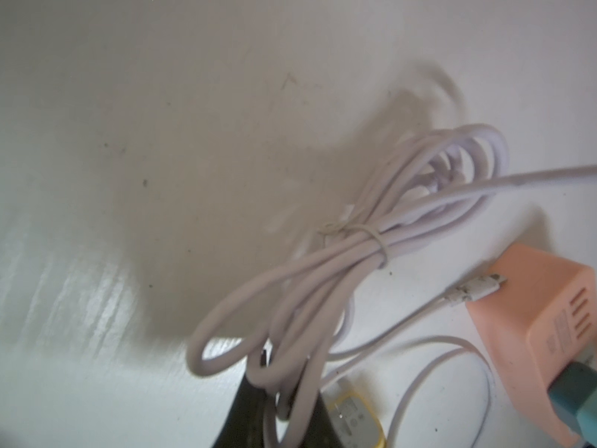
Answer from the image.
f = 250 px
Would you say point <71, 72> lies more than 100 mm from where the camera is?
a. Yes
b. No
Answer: b. No
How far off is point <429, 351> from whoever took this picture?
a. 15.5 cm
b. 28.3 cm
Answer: a. 15.5 cm
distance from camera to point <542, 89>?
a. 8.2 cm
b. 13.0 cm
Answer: b. 13.0 cm
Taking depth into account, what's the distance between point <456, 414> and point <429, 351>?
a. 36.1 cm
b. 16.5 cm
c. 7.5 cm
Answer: c. 7.5 cm
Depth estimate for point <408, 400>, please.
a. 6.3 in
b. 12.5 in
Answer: a. 6.3 in
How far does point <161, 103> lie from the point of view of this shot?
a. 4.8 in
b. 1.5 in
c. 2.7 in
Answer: c. 2.7 in
